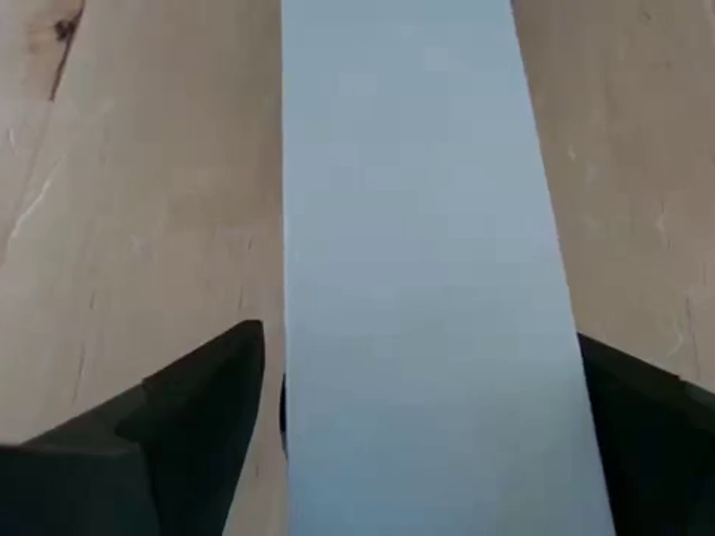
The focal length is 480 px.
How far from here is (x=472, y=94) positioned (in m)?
0.095

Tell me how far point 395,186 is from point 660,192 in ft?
0.355

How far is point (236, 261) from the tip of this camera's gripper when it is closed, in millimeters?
54

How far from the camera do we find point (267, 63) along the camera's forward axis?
157 mm

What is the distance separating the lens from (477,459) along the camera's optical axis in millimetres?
73

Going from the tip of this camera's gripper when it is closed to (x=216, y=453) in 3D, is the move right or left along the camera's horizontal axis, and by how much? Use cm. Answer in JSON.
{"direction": "left", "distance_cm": 3.1}

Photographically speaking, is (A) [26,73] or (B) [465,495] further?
(A) [26,73]

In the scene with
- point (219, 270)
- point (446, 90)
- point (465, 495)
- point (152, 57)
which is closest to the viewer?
point (465, 495)

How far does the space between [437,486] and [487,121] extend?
0.214 ft

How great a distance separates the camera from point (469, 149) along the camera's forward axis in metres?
0.091

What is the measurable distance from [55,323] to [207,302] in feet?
0.132

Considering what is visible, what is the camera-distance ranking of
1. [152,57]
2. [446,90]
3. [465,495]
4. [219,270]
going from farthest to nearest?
[152,57] > [219,270] > [446,90] > [465,495]

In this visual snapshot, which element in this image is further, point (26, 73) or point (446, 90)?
point (26, 73)

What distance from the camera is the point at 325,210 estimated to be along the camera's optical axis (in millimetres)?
86

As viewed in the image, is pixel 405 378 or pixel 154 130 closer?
pixel 405 378

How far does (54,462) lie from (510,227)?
7.4 centimetres

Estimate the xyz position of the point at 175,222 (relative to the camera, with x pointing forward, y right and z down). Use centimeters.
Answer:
(13.8, -5.2, -1.3)

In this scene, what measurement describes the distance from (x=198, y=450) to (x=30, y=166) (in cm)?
11.5

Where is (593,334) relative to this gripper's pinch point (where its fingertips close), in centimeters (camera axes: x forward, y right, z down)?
(2.6, 5.7, 0.0)

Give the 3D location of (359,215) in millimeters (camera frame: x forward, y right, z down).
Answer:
(86, 0, -9)

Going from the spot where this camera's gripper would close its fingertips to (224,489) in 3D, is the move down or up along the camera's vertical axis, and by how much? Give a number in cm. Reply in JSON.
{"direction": "down", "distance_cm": 1.9}

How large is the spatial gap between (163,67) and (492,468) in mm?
149

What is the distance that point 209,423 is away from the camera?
0.245 ft

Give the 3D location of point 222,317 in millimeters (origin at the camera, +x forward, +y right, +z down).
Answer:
(130, -36, 13)

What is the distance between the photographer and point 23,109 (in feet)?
0.479

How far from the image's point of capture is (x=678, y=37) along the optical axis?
0.172 metres

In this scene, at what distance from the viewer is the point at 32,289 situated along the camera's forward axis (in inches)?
5.08
